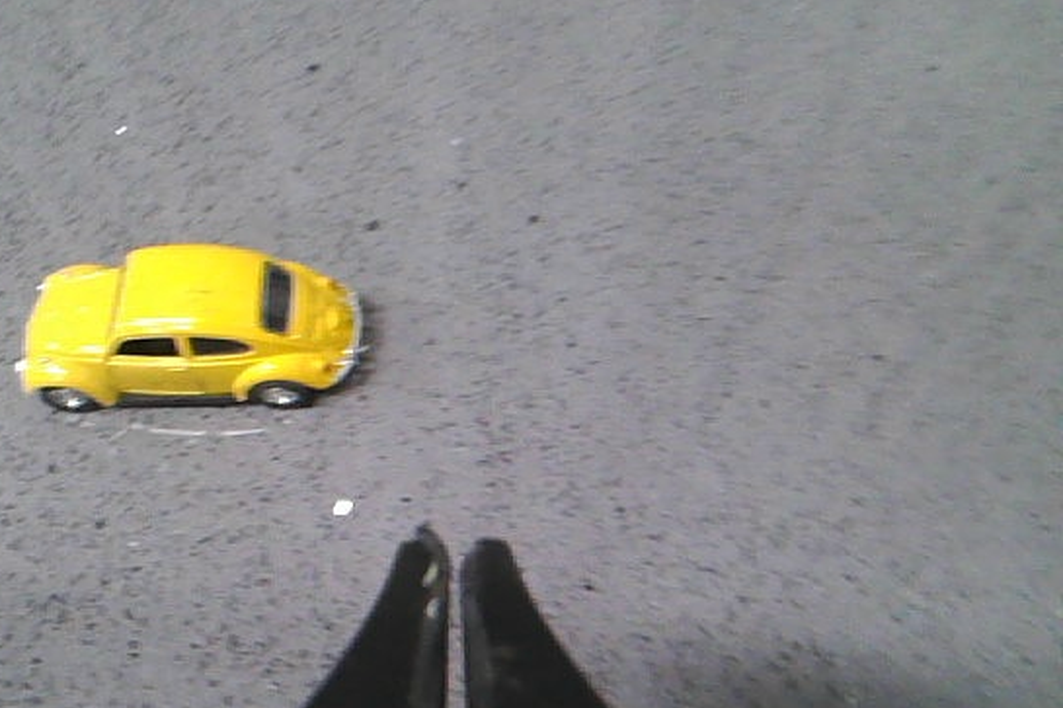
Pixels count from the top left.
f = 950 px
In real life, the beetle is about 11 cm long.
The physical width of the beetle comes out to 5 cm.
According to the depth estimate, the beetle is 29 cm from the camera.
